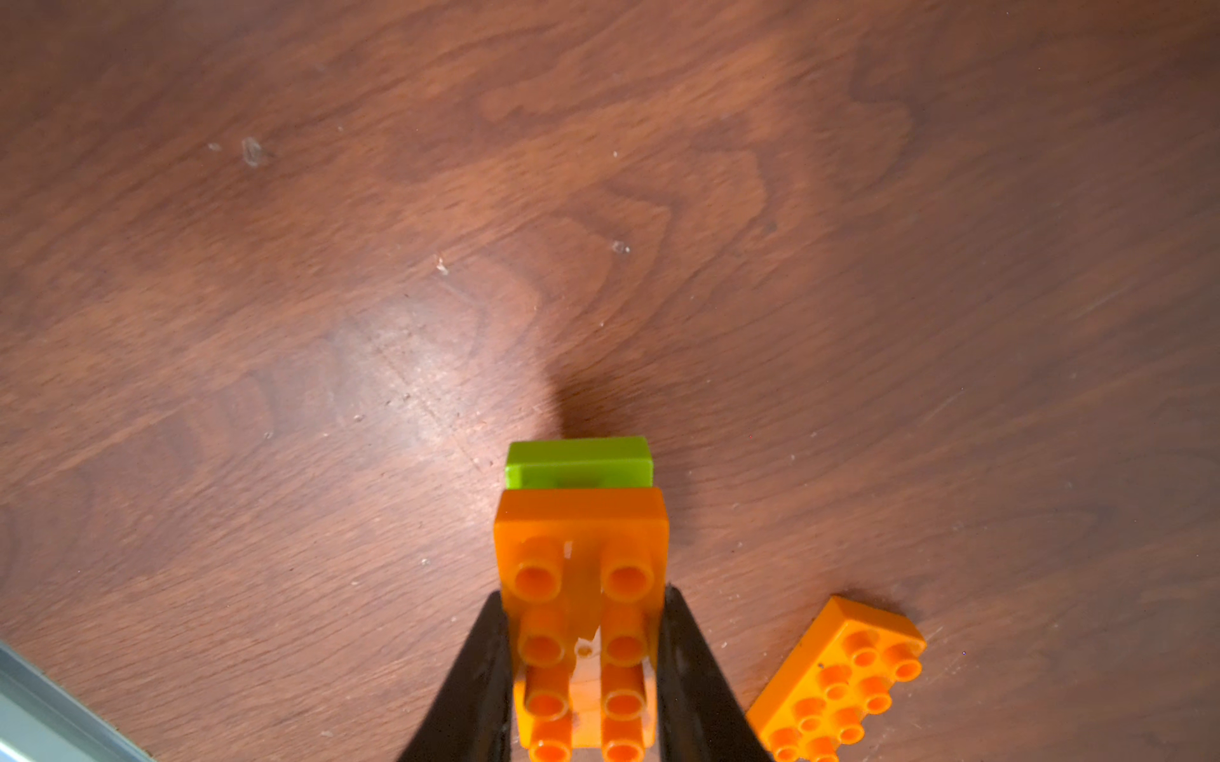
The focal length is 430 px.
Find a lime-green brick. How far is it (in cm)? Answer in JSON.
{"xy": [561, 464], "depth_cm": 9.4}
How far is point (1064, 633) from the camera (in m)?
0.160
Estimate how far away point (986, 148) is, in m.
0.098
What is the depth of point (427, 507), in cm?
12.7
